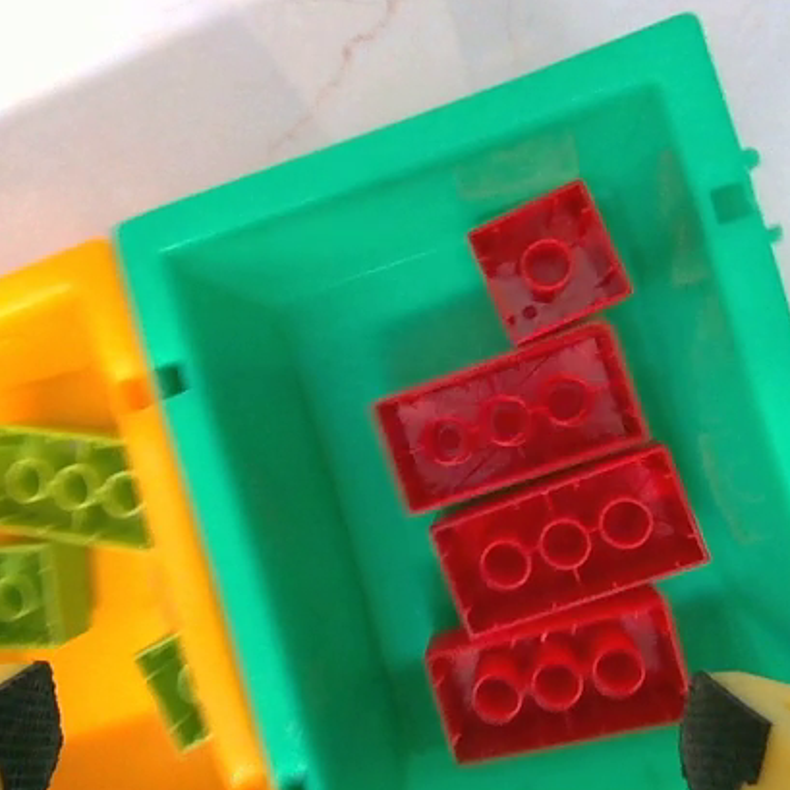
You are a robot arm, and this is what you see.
Query: Pushing it toward the image centre, which direction does the red lego seen at [549, 259] go: right or left? Format: JSON
Result: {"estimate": "left"}
Query: If this photo were flipped horizontally, which side would the red lego seen at [549, 259] be on, left or right? Format: JSON
Result: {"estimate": "left"}
